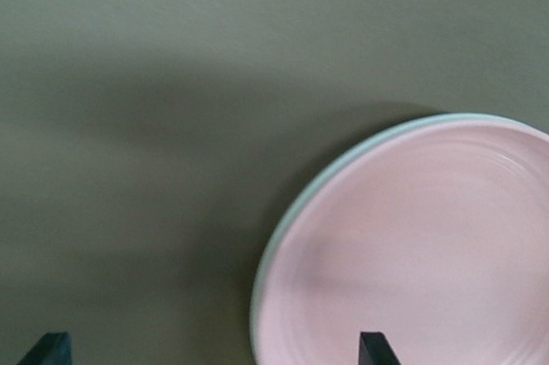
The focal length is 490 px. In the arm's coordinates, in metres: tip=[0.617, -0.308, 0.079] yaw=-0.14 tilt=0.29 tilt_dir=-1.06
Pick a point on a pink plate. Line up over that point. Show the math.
Pink plate: pixel (460, 235)
Going straight down, the gripper lands at: (195, 229)
Gap right in the image ~ 0.144 m
Gap up in the image ~ -0.016 m
Image right, in the arm's axes = (cos(yaw), sin(yaw)) = (cos(-0.14), sin(-0.14)) = (0.990, -0.140)
Image up, in the arm's axes = (-sin(yaw), cos(yaw)) = (0.140, 0.990)
Move = gap right * image right + gap up * image up = 0.144 * (0.990, -0.140) + (-0.016) * (0.140, 0.990) = (0.140, -0.036) m
Target = tip + move = (0.617, -0.308) + (0.140, -0.036) = (0.757, -0.344) m
Length of the move = sqrt(0.140**2 + (-0.036)**2) = 0.145 m
Lined up before the move (within 0.02 m)? 0.145 >= 0.02, so no
